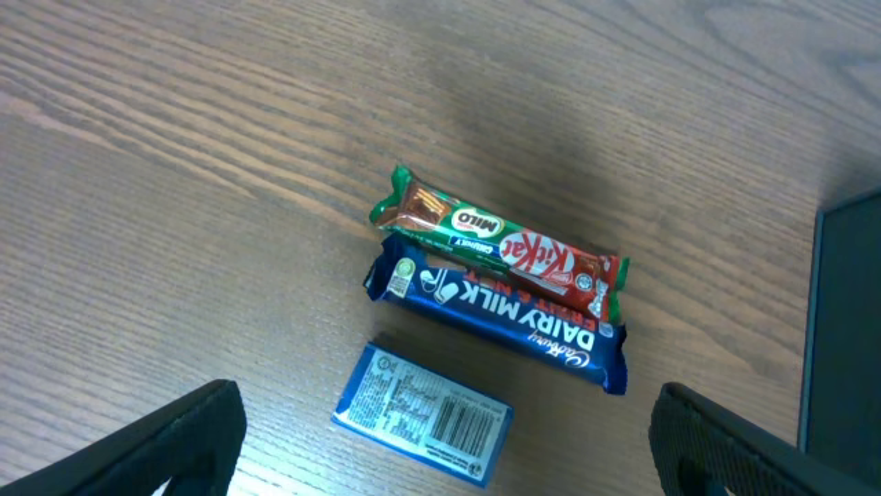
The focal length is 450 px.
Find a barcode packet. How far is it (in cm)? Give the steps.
Position in the image: (410, 408)
Edge pixels: (349, 381), (500, 449)
Size in the image = sqrt((500 - 349)^2 + (449 - 381)^2) = 166 px
Actual size: about 7.5 cm
Distance = focal length * actual size / size in the image = 450 * 7.5 / 166 = 20.3 cm
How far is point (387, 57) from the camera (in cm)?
28.1
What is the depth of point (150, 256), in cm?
22.8
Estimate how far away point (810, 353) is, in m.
0.259
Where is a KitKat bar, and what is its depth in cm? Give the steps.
Position in the image: (576, 276)
Edge pixels: (389, 197), (617, 290)
Size in the image = sqrt((617 - 389)^2 + (290 - 197)^2) = 246 px
Actual size: about 13.2 cm
Distance = focal length * actual size / size in the image = 450 * 13.2 / 246 = 24.1 cm
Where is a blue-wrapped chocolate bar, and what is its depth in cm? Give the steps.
Position in the image: (415, 280)
Edge pixels: (375, 263), (623, 361)
Size in the image = sqrt((623 - 375)^2 + (361 - 263)^2) = 267 px
Actual size: about 13.7 cm
Distance = focal length * actual size / size in the image = 450 * 13.7 / 267 = 23.1 cm
